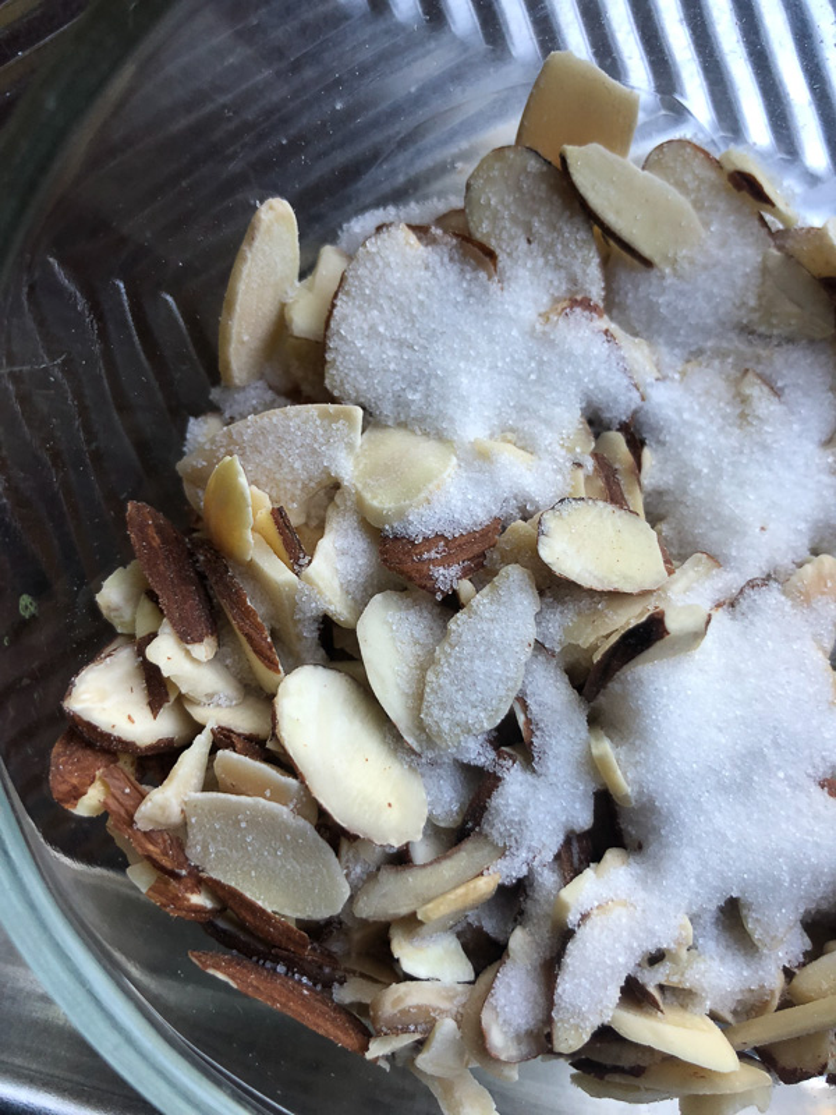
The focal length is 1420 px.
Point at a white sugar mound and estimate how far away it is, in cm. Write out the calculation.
Position in the image: (466, 350)
Edge pixels: (335, 303), (633, 409)
Size in the image = √((633 − 335)² + (409 − 303)²) = 316 px
Physical size ≈ 3.1 cm
Depth = focal length × physical size ÷ size in the image = 1420 × 3.1 ÷ 316 = 13.9 cm
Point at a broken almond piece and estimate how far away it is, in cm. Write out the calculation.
Position in the image: (258, 293)
Edge pixels: (234, 386), (282, 198)
Size in the image = √((282 − 234)² + (386 − 198)²) = 194 px
Physical size ≈ 1.9 cm
Depth = focal length × physical size ÷ size in the image = 1420 × 1.9 ÷ 194 = 13.9 cm
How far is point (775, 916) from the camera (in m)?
0.13
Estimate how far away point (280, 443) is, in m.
0.13
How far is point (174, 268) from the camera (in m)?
0.15
